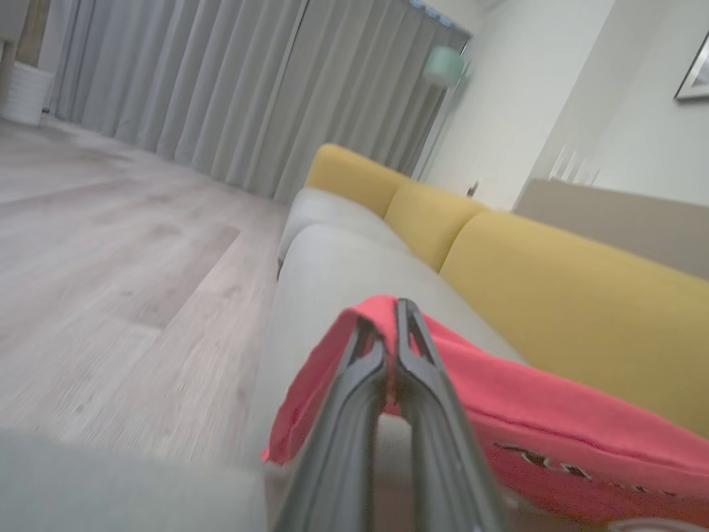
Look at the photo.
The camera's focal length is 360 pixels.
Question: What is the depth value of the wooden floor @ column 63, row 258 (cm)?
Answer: Approximately 115.5cm.

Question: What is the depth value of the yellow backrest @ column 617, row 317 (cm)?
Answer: Approximately 69.1cm.

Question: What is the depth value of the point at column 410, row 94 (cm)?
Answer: Approximately 339.0cm.

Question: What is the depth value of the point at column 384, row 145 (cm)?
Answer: Approximately 348.8cm.

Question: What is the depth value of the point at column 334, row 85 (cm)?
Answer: Approximately 328.3cm.

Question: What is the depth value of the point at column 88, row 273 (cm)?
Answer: Approximately 112.8cm.

